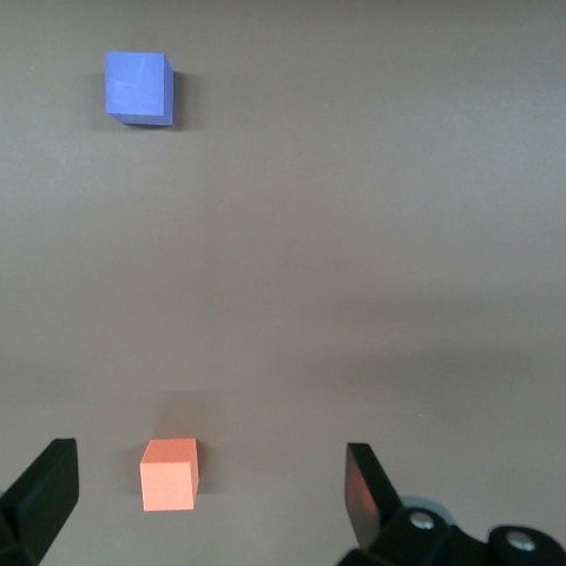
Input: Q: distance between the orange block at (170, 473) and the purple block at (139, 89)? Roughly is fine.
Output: My estimate is 0.43 meters.
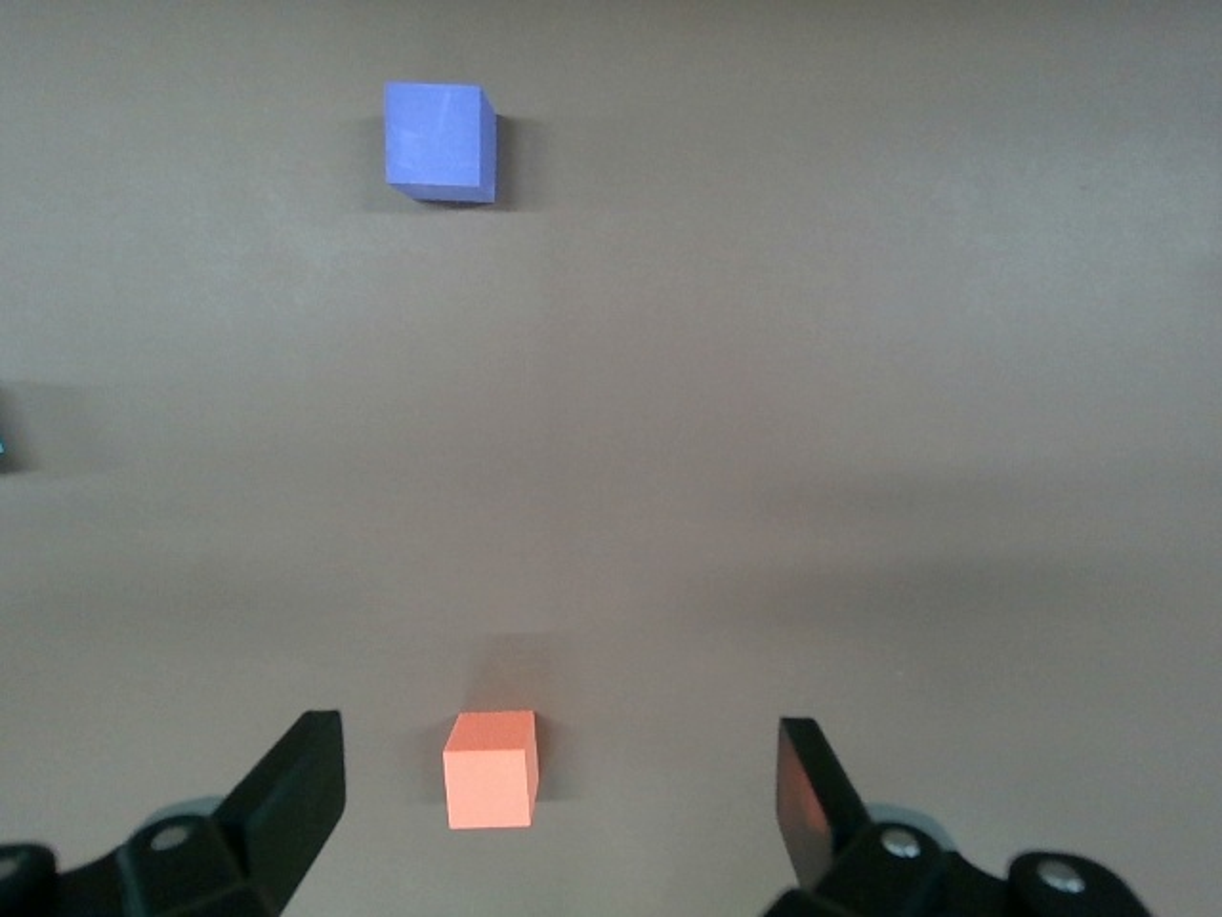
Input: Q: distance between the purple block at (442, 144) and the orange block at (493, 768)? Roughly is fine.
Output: My estimate is 0.43 meters.
